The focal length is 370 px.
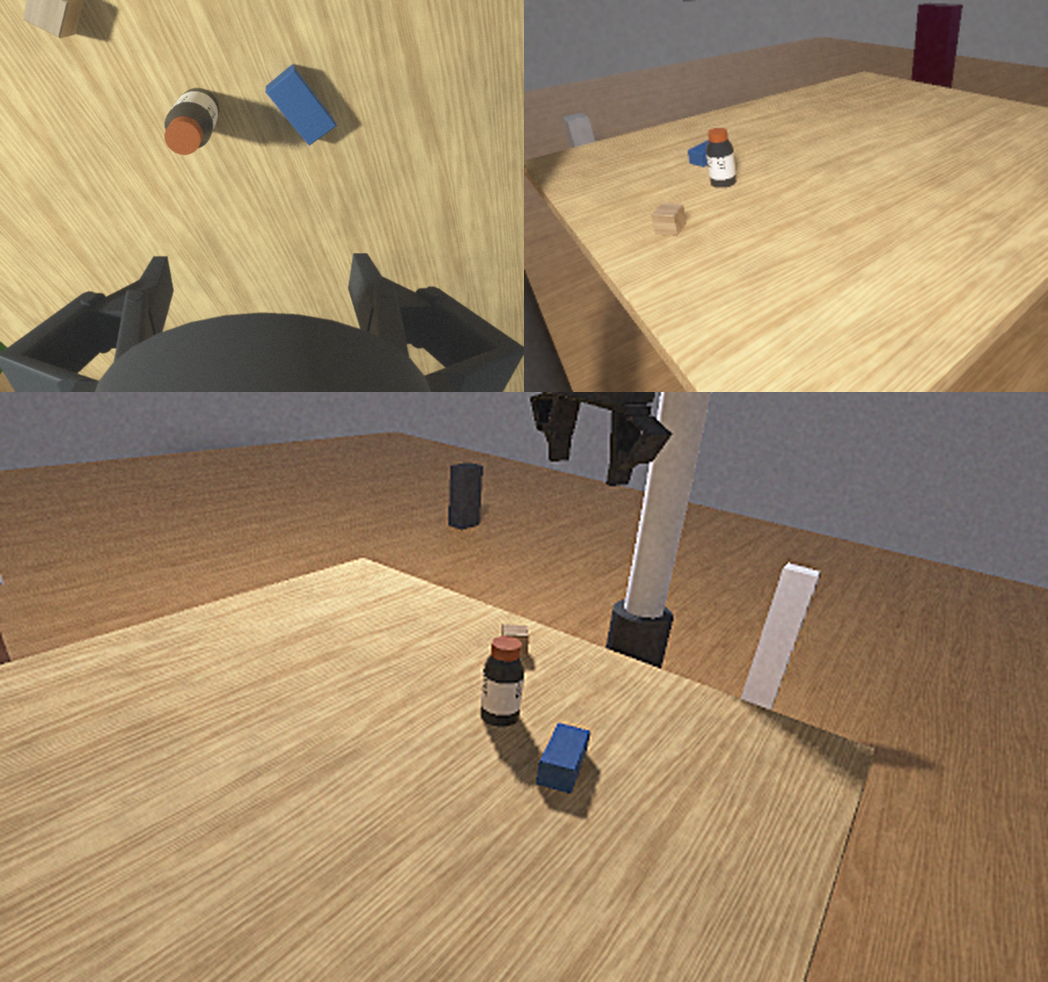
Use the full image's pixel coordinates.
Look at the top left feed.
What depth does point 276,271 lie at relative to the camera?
19.50 inches

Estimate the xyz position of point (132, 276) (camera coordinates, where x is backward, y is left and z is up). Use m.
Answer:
(-0.501, 0.176, -0.108)

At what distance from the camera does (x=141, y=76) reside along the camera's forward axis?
0.371 metres

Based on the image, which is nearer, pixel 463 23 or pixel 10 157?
pixel 463 23

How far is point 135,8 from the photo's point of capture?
13.41 inches

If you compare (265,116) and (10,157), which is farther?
(10,157)

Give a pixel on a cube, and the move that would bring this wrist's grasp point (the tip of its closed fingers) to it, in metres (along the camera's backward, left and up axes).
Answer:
(54, 15), offset (-0.172, 0.176, 0.184)

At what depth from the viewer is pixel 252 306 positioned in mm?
527

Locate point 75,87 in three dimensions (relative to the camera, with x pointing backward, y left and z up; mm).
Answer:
(-377, 190, 111)

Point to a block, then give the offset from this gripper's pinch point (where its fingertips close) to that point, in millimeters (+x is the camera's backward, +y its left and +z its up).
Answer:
(299, 105), offset (-212, -37, 117)

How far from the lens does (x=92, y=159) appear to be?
41.7 centimetres

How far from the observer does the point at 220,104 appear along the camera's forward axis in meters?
0.385

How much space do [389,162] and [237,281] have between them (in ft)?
0.827

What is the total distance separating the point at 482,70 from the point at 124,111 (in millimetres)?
364

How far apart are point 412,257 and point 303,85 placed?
27.6 cm

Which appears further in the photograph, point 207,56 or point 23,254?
point 23,254

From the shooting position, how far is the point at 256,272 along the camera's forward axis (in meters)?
0.496

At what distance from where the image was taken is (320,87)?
375mm

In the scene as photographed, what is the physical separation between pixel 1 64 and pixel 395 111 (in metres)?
0.401

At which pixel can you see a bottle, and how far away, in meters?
[190, 121], 0.309 meters
